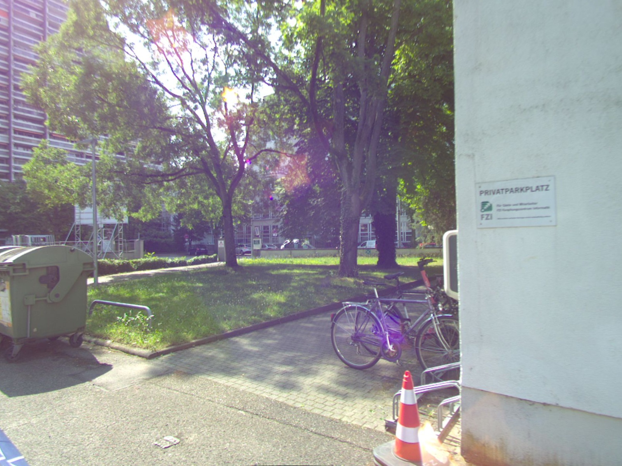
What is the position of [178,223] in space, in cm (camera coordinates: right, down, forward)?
(-2399, -165, 6896)

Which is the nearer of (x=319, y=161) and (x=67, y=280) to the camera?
(x=67, y=280)

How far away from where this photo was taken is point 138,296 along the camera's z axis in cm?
993

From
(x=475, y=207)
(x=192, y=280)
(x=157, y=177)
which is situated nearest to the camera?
(x=192, y=280)

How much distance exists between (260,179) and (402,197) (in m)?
8.97

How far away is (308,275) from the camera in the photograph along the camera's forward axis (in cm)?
1419

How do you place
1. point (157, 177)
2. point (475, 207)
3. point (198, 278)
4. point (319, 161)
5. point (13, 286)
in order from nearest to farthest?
1. point (13, 286)
2. point (198, 278)
3. point (157, 177)
4. point (319, 161)
5. point (475, 207)

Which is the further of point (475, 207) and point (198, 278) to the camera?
point (475, 207)

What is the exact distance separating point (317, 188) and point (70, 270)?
1613 centimetres

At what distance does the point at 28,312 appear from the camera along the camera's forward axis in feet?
13.5

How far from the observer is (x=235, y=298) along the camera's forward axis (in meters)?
8.95

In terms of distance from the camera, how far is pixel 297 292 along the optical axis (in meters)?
9.16

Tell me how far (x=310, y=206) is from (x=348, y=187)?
283 cm

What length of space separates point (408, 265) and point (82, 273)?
611 inches

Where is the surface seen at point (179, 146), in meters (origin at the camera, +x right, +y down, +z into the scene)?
(-5.49, -3.52, 15.95)

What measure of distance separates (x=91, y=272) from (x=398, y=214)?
52.2 ft

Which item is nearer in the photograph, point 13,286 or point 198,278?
point 13,286

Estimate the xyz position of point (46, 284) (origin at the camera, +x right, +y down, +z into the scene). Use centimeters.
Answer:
(-283, 53, 401)

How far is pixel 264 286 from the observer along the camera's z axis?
11.4 meters

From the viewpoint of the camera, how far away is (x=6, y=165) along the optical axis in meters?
72.1

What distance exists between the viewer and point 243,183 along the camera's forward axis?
66.1 feet

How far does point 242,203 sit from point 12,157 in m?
76.5

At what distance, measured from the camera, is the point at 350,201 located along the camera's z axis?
58.8ft
